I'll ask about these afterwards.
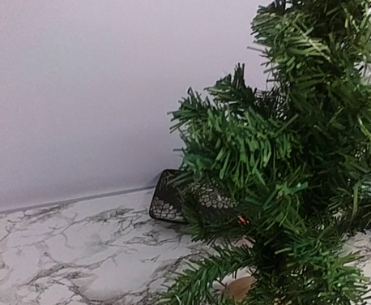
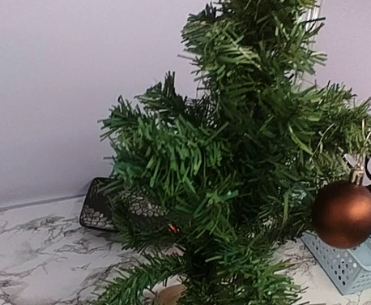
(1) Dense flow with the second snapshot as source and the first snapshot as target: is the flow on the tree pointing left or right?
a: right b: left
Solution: a: right
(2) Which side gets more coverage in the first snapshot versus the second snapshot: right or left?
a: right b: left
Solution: b: left
